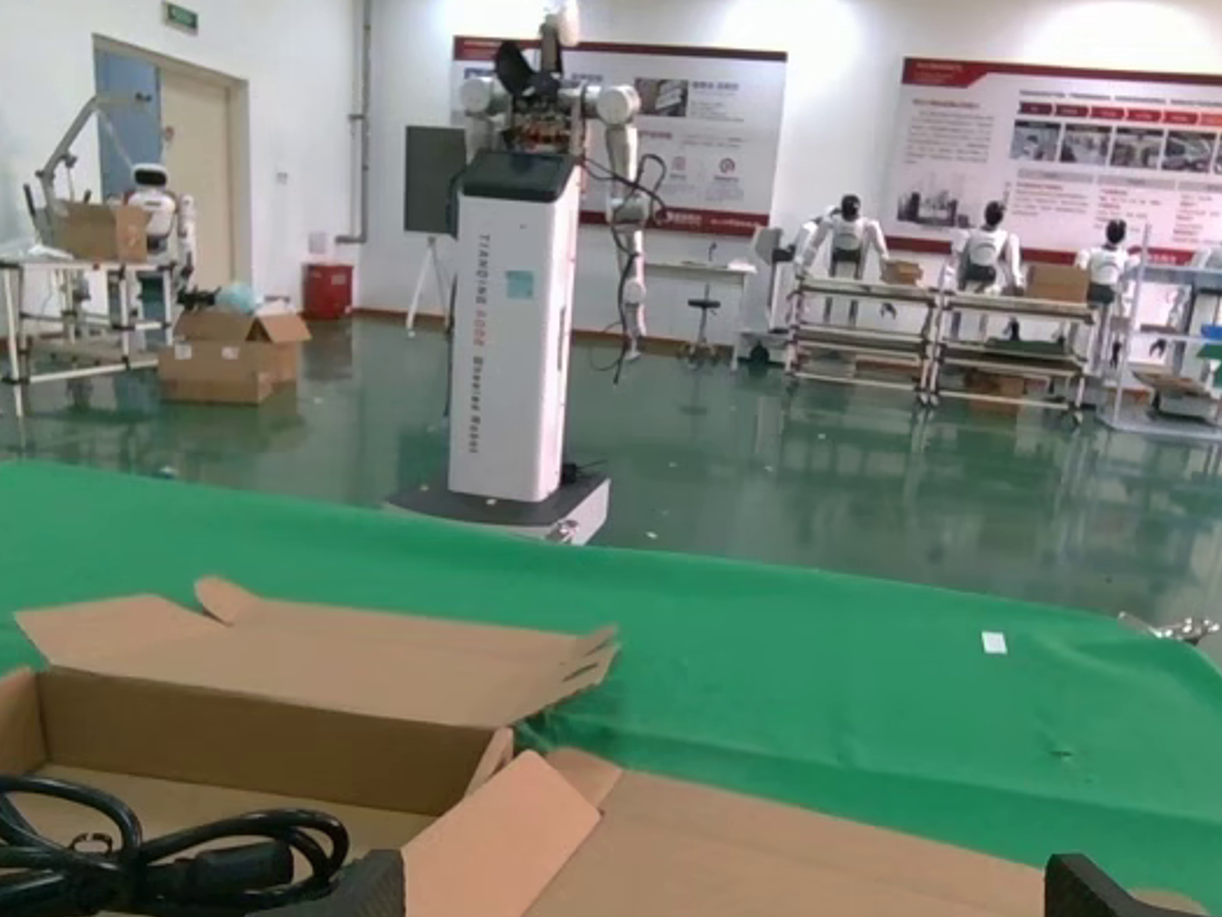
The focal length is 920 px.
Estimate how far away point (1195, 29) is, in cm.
570.1
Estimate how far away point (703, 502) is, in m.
3.670
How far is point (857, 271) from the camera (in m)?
5.971
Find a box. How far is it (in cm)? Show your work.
Pixel: (94, 232)
Opposite edges: (101, 204), (101, 262)
Apparent size = 262 - 204 = 58 px
True size ≈ 28.7 cm
Depth = focal length × true size / apparent size = 920 × 28.7 / 58 = 455.2 cm
